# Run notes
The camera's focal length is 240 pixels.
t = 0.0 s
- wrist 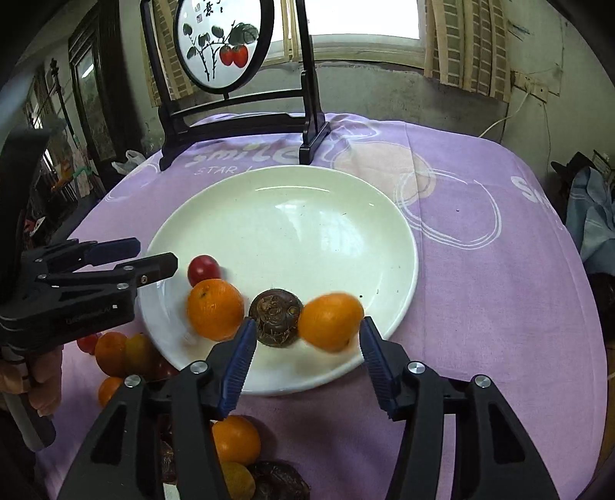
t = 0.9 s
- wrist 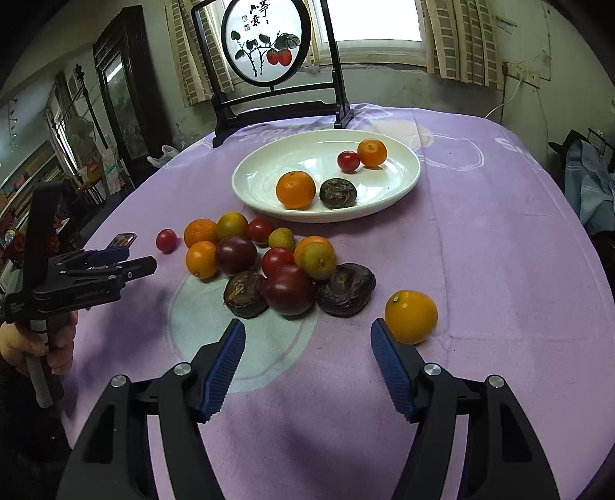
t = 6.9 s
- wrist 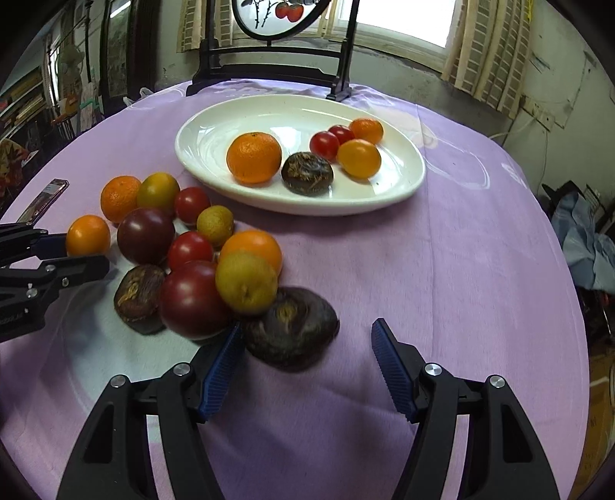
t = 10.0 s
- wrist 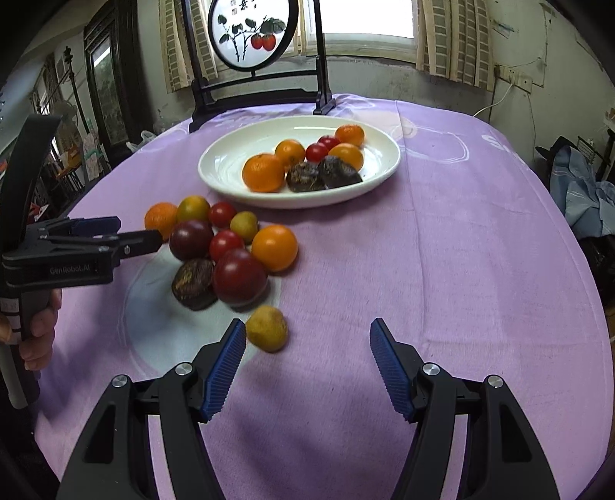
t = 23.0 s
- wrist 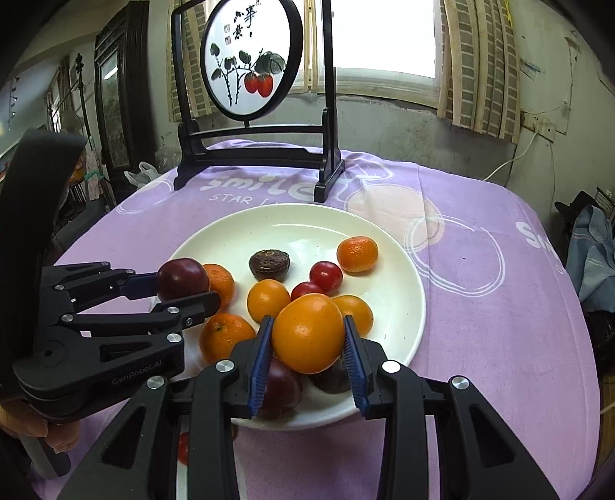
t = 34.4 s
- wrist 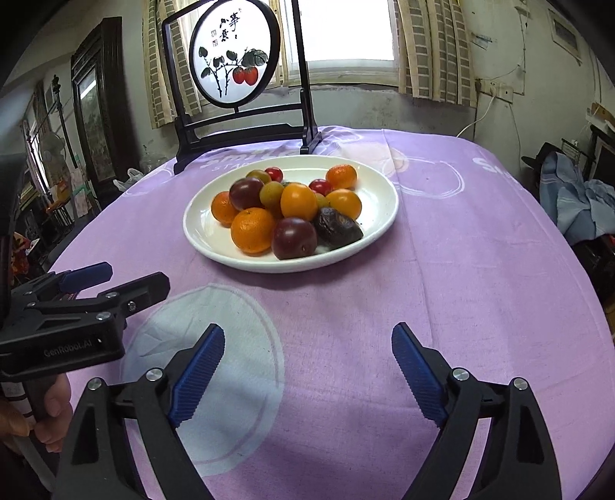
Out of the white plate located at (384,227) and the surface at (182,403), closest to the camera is the surface at (182,403).
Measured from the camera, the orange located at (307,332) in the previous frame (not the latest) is 4 inches away.
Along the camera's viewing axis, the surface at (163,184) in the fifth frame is 18 inches out.
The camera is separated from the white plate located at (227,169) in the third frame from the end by 11 inches.
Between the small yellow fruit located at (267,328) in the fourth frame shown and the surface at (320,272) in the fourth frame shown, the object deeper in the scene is the surface at (320,272) in the fourth frame shown.
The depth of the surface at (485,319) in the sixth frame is 6 inches.
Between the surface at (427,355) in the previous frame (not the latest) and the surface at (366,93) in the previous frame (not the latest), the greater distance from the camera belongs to the surface at (366,93) in the previous frame (not the latest).
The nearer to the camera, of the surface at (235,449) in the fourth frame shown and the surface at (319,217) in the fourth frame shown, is the surface at (235,449) in the fourth frame shown.
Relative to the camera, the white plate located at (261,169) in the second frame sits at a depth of 14 inches.
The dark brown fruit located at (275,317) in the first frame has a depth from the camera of 6 inches.
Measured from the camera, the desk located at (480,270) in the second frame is 7 inches away.
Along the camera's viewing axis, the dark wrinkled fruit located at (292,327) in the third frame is 4 inches out.
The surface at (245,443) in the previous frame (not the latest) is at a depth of 5 inches.
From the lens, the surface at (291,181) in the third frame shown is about 7 inches away.
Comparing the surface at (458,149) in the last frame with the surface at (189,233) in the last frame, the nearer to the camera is the surface at (189,233) in the last frame.
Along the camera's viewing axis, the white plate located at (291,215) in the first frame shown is 10 inches out.
